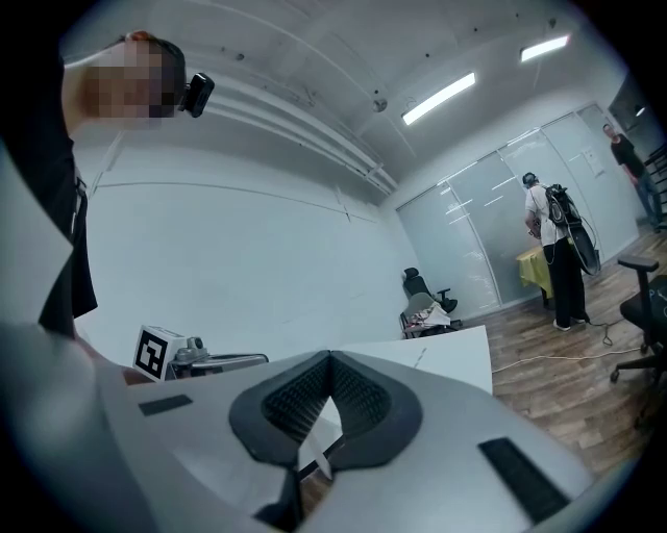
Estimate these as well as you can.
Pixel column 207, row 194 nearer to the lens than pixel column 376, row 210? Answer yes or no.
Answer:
yes
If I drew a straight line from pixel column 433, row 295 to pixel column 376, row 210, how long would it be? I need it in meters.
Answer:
1.77
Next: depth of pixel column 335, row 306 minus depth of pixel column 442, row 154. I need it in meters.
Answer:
-0.73
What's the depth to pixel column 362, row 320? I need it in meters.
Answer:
1.45
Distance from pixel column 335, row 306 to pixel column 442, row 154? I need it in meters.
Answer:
3.01
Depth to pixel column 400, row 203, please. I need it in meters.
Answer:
2.64
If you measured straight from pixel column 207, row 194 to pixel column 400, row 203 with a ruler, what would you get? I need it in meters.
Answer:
2.83
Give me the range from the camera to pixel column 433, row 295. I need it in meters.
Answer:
2.30
